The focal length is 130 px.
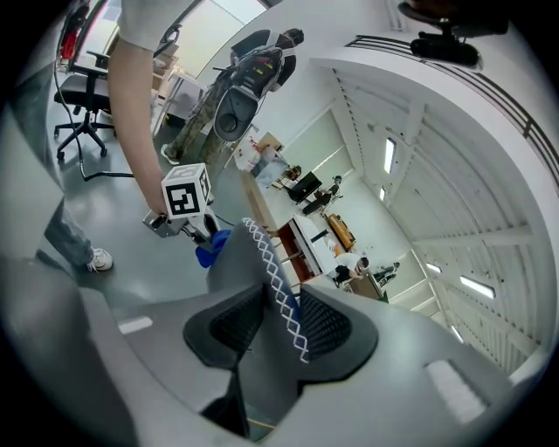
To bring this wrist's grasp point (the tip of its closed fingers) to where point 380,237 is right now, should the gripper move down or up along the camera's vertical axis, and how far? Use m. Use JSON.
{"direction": "down", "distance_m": 0.568}

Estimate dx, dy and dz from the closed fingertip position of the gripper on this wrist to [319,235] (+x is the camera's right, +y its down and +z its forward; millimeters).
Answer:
(337, 66, 1002)

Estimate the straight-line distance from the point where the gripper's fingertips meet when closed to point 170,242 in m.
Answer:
0.89

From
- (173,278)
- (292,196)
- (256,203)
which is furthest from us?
(292,196)

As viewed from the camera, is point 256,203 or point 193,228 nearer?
point 193,228

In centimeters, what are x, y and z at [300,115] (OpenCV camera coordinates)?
(46.4, -245.0, 256.6)

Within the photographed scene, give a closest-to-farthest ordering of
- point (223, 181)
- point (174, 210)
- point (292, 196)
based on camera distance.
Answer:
1. point (174, 210)
2. point (223, 181)
3. point (292, 196)

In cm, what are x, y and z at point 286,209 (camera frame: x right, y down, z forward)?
(15.9, -30.1, 342.0)

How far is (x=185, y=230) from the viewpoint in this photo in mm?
227

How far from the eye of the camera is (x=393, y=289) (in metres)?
4.03

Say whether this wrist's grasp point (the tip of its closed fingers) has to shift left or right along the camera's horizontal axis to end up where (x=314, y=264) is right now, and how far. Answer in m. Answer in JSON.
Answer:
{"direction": "right", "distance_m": 0.291}

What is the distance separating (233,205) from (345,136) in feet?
13.39

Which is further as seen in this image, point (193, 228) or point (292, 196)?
point (292, 196)

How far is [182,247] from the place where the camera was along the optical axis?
2.358 feet

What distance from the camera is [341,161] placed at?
4.50 metres

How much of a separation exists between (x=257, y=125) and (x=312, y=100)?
4.488ft

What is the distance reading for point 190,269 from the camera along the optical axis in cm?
68.5

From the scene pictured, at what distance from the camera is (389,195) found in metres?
3.86

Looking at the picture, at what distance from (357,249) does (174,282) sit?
19.272 feet

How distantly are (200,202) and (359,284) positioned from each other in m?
3.89

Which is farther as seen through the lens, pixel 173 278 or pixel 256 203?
pixel 256 203

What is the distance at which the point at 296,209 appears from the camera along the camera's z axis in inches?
159.62

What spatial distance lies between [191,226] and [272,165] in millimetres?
2836

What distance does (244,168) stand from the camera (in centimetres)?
235.8

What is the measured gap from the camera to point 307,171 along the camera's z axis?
14.362 feet

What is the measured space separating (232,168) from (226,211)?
1060 millimetres

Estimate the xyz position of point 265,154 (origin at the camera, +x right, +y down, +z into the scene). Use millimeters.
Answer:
(-362, -1555, 2845)
